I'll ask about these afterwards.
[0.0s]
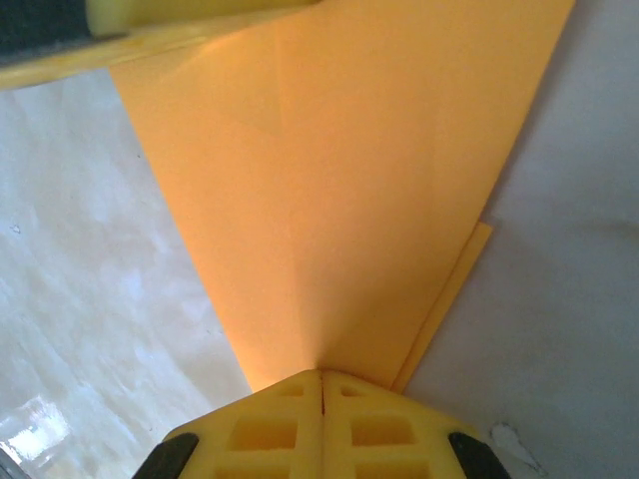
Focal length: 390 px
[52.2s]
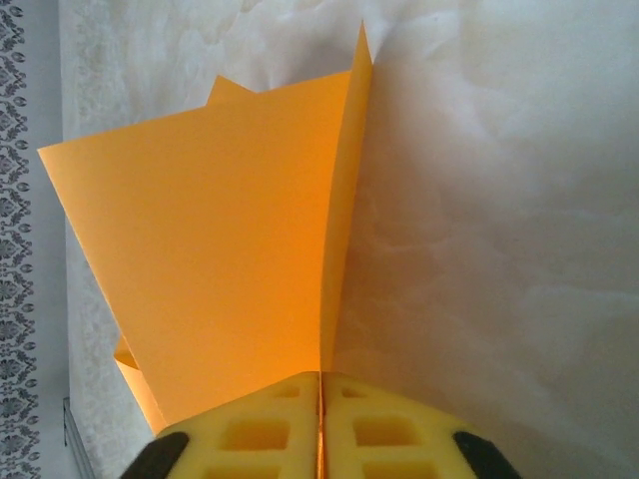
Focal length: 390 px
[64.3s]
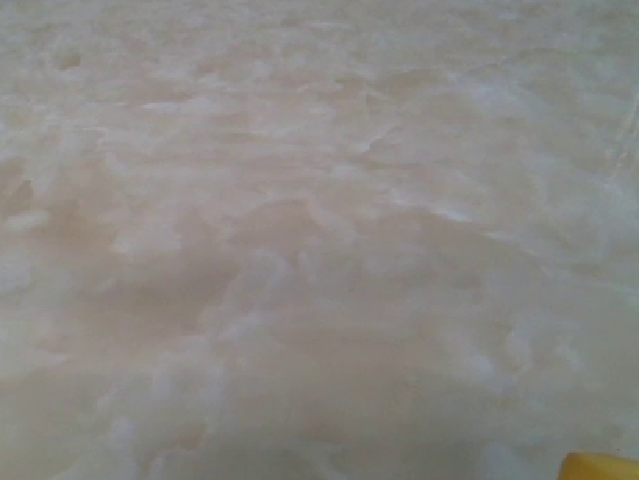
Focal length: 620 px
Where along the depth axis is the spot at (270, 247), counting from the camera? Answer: 241 millimeters.
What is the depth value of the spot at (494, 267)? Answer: 238 millimeters.
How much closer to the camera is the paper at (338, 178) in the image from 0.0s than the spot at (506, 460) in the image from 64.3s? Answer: 110 millimeters.
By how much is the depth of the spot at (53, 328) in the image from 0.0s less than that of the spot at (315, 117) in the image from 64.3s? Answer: 143 millimeters.
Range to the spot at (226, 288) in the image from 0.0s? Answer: 100 millimeters.
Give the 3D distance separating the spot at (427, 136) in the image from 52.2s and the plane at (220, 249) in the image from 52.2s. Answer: 58 millimeters.
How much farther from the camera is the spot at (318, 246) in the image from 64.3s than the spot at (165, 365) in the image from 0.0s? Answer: 117 millimeters.
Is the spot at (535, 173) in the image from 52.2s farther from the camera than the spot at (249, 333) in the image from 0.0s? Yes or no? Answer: No.
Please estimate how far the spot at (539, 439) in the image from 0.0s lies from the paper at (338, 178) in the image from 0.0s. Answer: 60 millimeters.
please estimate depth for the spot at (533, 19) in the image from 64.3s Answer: 378 millimeters.
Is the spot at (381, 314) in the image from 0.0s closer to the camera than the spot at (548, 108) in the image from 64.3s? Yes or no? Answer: Yes.
